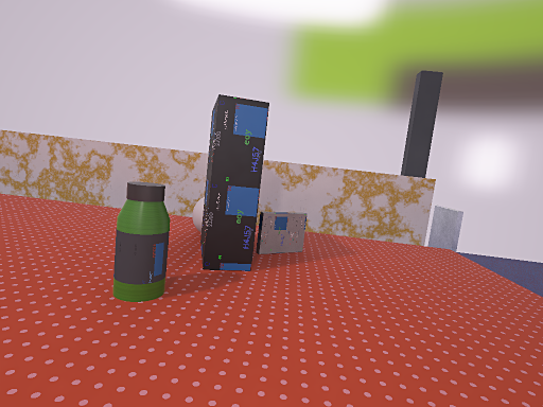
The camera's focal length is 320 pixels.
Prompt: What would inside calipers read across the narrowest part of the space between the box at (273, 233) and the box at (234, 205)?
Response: 2.0 centimeters

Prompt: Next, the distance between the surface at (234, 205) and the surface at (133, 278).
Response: 13.1 centimeters

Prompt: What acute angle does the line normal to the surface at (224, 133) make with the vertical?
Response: 90 deg

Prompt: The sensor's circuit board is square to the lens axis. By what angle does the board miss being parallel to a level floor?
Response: 83 deg

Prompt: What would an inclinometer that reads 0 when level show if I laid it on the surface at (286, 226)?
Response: 90 deg

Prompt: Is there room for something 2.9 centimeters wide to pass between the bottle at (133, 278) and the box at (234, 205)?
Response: Yes

